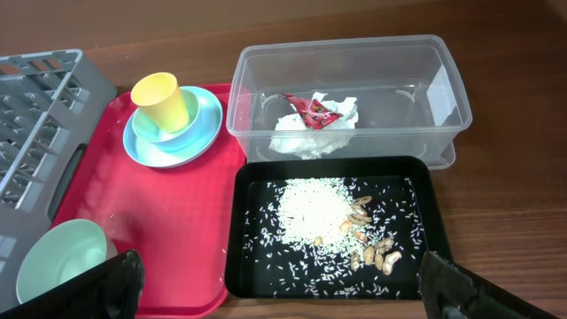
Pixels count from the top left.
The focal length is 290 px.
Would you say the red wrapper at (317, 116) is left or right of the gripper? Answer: right
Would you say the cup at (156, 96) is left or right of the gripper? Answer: left
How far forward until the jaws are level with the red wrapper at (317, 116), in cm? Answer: roughly 36.0 cm
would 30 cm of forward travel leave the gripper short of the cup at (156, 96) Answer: yes
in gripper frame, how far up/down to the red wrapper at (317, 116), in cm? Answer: down 5.4 cm
